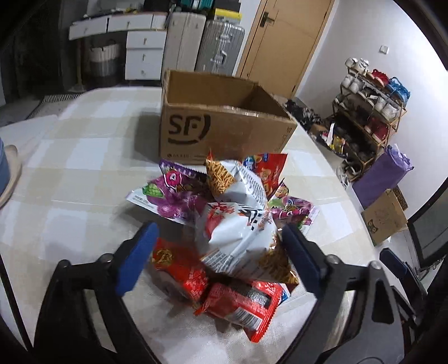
Q1. I need to know: is the surface at (195, 46) nearer the camera than the open brown SF cardboard box at (221, 120) is?
A1. no

Q2. checking depth order, the surface at (322, 235) or the surface at (115, 65) nearer the camera?
A2. the surface at (322, 235)

Q3. checking depth order, the surface at (122, 167) or the surface at (340, 198) nearer the camera?
A3. the surface at (122, 167)

Q4. From where this photo was taken, how far away is the surface at (188, 252)?
A4. 14.1 centimeters

Q5. The surface at (159, 189) from the open brown SF cardboard box at (221, 120), distance?
A5. 11.2 centimeters

Q6. the depth at the surface at (159, 189)?
A6. 18.2 centimeters

